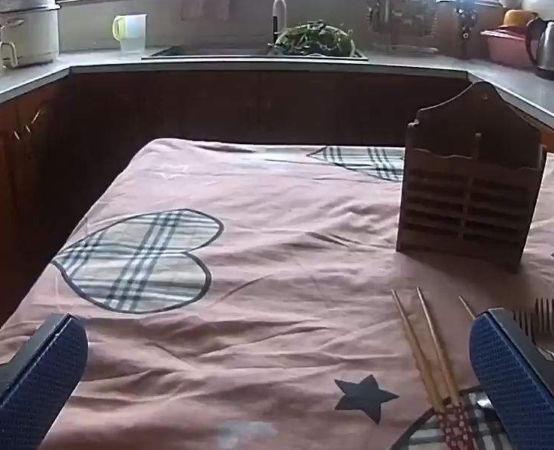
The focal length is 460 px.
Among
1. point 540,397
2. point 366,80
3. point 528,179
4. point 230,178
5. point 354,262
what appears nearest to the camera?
point 540,397

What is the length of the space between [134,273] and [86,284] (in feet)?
0.16

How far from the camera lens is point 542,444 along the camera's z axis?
0.235 feet

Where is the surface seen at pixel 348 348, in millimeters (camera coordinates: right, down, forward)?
(56, 97, 354)

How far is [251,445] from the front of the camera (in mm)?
270

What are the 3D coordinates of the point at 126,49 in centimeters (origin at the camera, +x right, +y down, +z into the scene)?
(-62.9, -71.9, 175.5)

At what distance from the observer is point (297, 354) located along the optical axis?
0.34 m

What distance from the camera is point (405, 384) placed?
1.042ft

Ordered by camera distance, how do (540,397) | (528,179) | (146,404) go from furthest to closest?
(528,179) > (146,404) > (540,397)

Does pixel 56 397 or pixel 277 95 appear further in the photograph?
pixel 277 95

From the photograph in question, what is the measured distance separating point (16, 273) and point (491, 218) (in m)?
1.32

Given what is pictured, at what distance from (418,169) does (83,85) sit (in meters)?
1.42

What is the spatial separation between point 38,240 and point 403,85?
132.4 centimetres

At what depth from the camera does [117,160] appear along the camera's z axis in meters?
1.63

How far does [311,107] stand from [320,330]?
4.078 feet

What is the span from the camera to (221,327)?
370 millimetres

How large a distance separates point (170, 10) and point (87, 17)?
0.43 metres

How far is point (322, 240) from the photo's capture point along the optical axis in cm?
50.8

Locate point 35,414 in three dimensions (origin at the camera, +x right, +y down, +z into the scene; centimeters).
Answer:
(-5.0, 4.1, 8.3)

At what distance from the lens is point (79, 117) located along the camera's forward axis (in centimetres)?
156.2

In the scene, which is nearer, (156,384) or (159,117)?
(156,384)

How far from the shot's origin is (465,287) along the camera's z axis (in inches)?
16.79

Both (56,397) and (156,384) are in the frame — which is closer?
(56,397)
